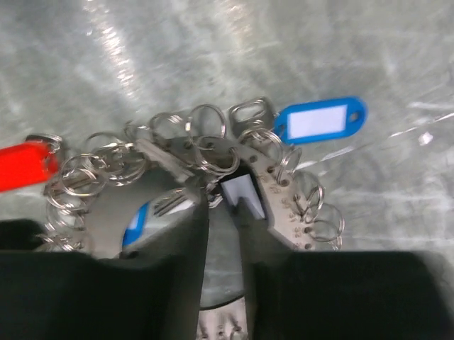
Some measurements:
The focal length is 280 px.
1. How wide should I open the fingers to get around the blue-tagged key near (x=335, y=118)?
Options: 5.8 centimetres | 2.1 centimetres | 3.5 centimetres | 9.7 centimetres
2.1 centimetres
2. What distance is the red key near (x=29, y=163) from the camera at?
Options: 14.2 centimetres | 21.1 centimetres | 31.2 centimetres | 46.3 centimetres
14.2 centimetres
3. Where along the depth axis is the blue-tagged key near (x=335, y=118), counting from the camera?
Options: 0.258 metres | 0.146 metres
0.146 metres
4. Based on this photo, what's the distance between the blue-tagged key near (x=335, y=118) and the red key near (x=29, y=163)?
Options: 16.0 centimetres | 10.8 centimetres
16.0 centimetres
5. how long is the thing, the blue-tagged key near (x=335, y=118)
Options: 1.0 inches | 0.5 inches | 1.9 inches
1.9 inches
